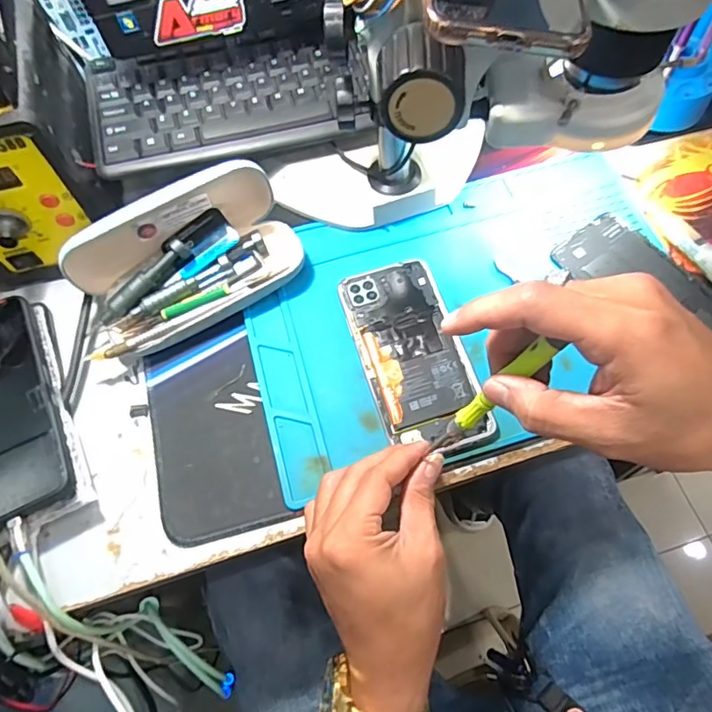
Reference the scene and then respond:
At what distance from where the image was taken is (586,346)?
211 mm

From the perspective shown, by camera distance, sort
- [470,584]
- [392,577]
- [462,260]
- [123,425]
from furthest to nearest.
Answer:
[470,584], [462,260], [123,425], [392,577]

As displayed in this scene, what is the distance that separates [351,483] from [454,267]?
0.207 metres

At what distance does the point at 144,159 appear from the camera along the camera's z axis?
0.437 metres

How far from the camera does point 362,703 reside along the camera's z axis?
28.1 centimetres

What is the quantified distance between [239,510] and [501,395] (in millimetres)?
204

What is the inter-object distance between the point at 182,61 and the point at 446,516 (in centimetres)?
85.7

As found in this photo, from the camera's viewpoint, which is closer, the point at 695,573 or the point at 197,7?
the point at 197,7

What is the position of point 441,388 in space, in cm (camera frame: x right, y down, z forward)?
(6.1, 2.4, 37.8)

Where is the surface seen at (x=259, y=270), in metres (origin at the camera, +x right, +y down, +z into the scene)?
(-0.076, -0.067, 0.429)

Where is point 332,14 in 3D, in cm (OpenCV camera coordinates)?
(-1.3, -20.5, 32.8)

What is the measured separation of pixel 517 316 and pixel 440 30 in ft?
0.454

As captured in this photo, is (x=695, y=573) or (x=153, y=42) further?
(x=695, y=573)

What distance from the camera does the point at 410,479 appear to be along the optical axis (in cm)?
32.1

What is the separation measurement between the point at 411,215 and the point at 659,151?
23.4 cm

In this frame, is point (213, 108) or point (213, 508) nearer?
point (213, 508)

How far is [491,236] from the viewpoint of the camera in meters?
0.443

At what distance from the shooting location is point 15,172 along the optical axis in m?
0.376

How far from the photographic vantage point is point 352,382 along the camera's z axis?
39.8 cm

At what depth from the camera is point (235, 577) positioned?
1.712 feet

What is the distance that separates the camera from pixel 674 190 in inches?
17.90

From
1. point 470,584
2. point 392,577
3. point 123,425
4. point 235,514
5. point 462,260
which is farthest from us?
point 470,584

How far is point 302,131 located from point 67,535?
353mm
